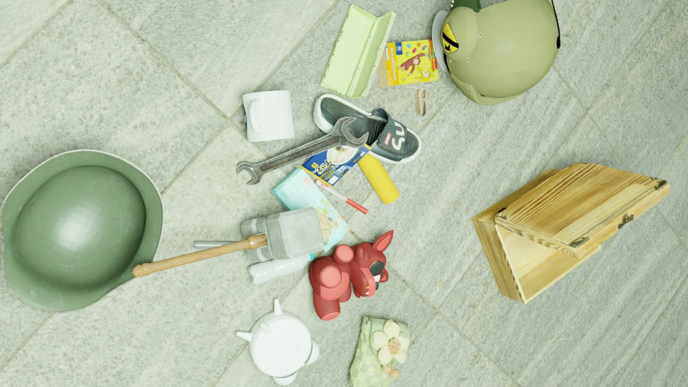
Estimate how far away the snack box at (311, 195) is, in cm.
103.0
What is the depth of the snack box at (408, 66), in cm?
108.3
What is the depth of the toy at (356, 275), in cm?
104.6
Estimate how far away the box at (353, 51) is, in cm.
101.7
